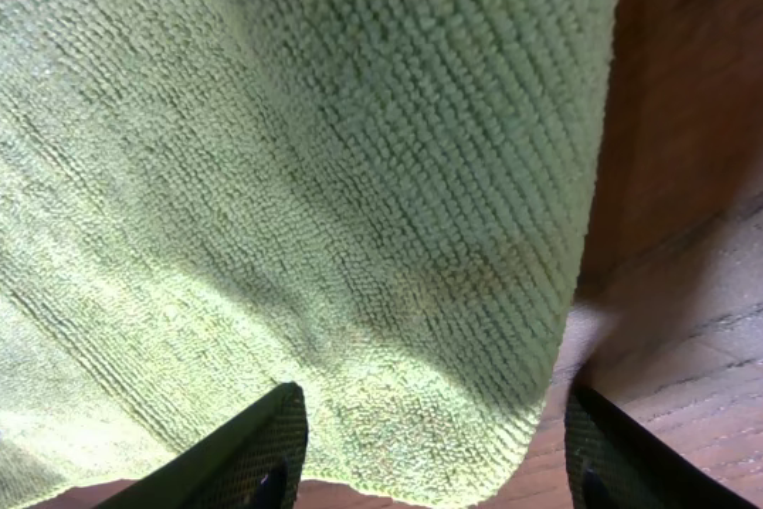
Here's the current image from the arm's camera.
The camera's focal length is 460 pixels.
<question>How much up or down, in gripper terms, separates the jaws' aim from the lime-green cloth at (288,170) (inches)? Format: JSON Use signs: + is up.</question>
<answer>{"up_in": 2.0}</answer>
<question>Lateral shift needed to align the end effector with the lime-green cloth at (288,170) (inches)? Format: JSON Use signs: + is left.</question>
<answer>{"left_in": 1.0}</answer>
